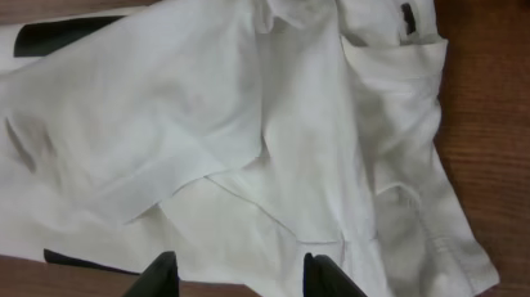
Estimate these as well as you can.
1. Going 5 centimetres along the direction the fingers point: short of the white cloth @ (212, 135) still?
Yes
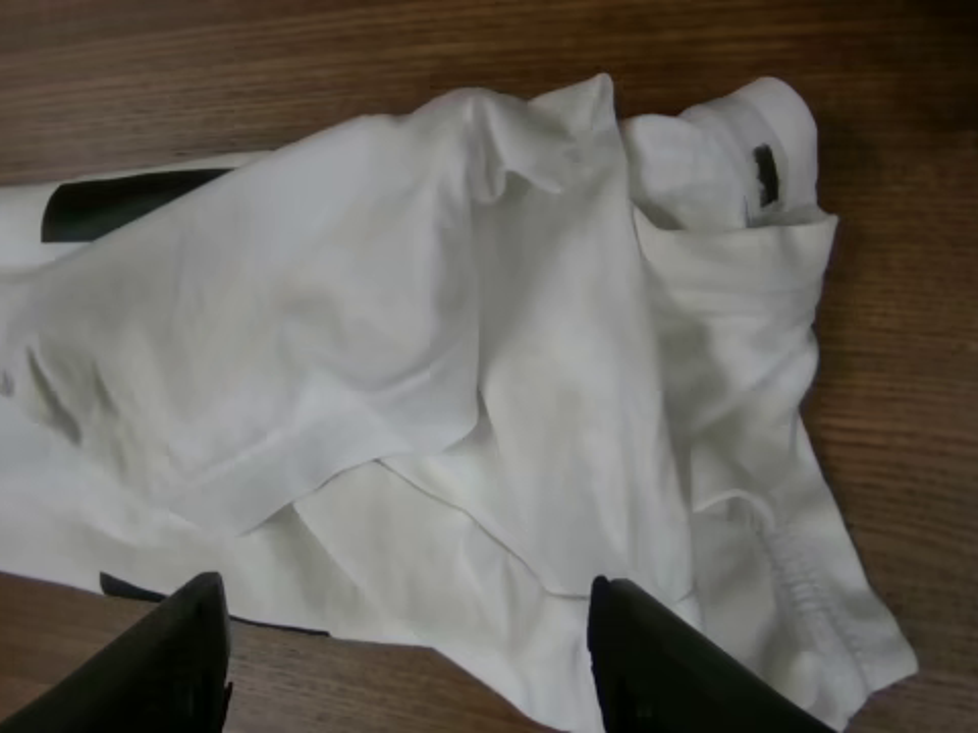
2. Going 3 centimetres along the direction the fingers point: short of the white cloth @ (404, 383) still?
Yes
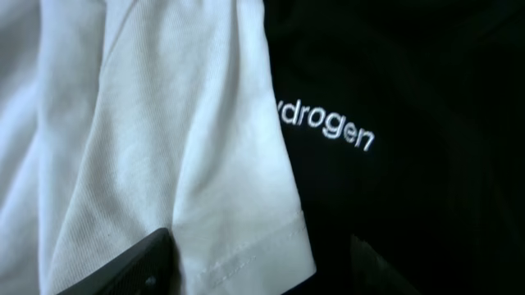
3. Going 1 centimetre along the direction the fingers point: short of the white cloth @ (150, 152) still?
Yes
